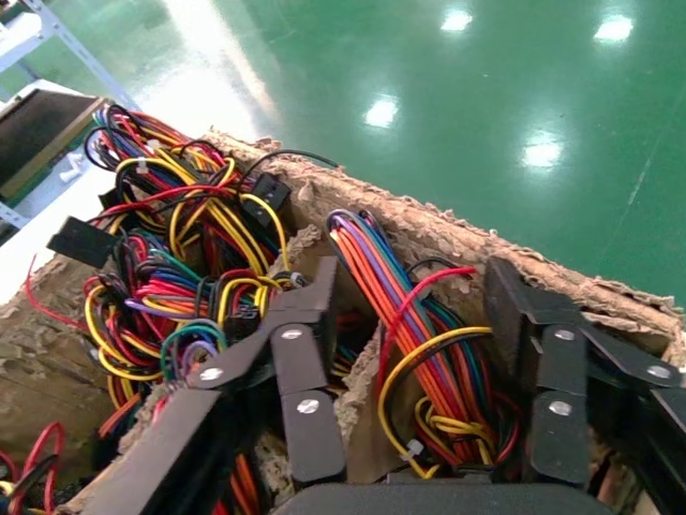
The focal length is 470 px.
<question>Does pixel [637, 100] appear deeper in the image than pixel [191, 114]?
1) Yes
2) No</question>
<answer>2)</answer>
<question>what depth is pixel [227, 122] at
1) 4.5 feet
2) 11.7 feet
3) 7.2 feet</question>
<answer>3)</answer>
<question>What is the depth value of pixel [441, 191]?
1) 3.2 feet
2) 7.2 feet
3) 4.8 feet
4) 2.2 feet</question>
<answer>3)</answer>
